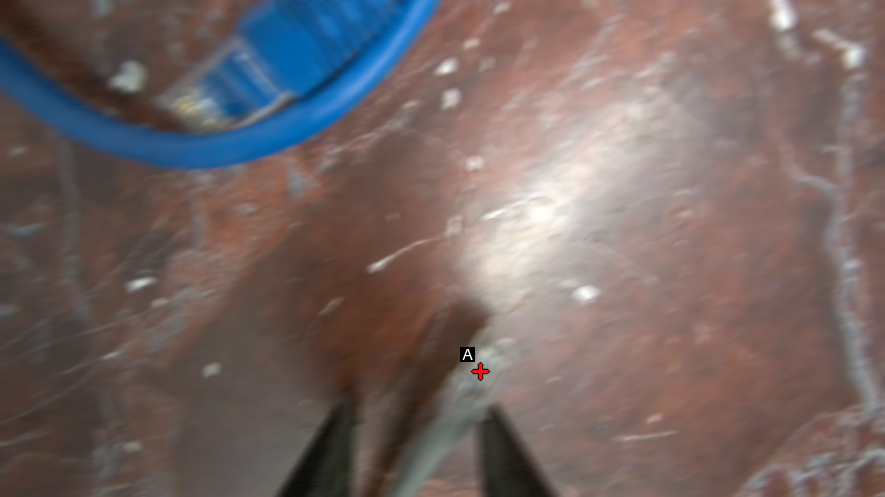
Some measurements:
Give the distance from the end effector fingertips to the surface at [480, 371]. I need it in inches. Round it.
around 1 inch

